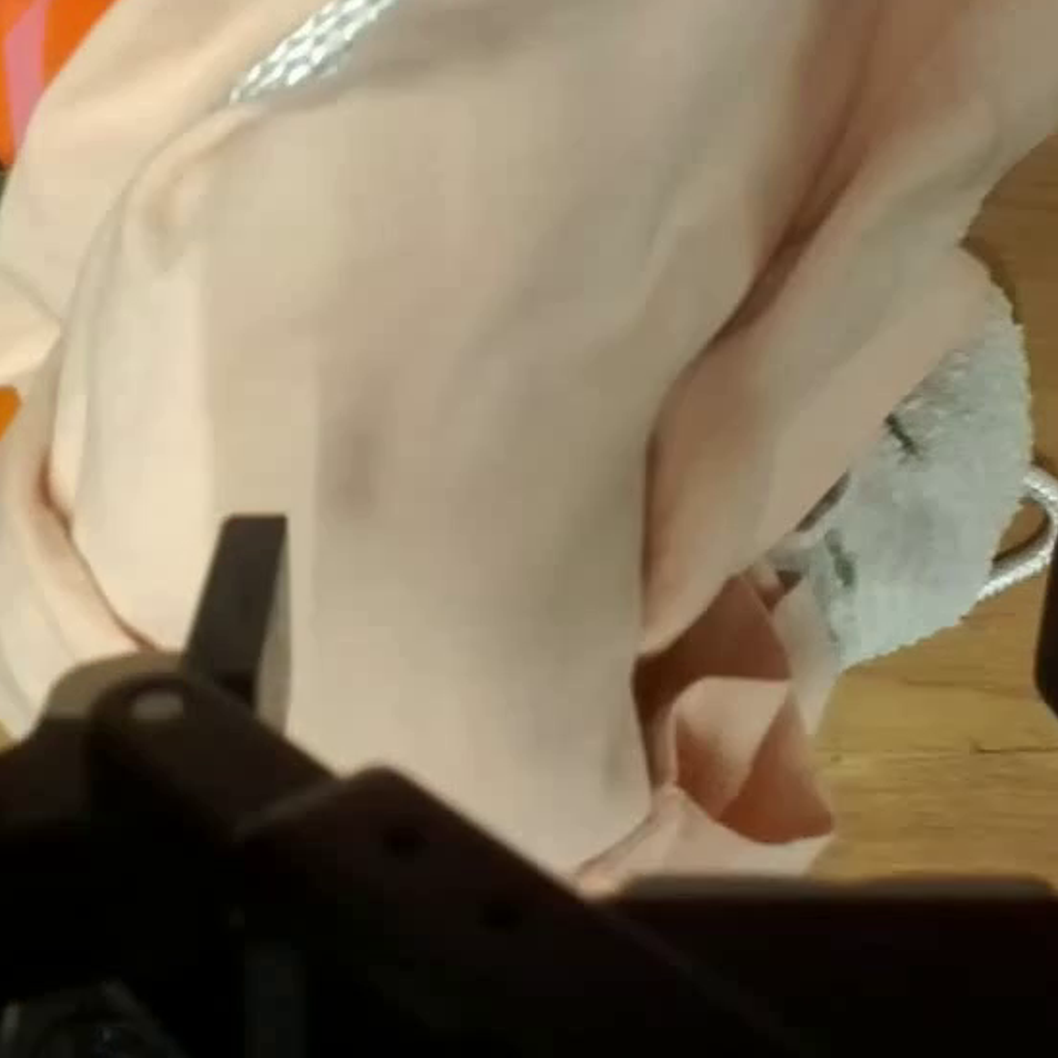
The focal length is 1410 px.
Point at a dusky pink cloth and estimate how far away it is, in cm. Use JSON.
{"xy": [505, 303], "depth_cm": 19.4}
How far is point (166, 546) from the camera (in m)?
0.20
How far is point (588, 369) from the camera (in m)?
0.20
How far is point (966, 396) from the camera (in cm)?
27.3
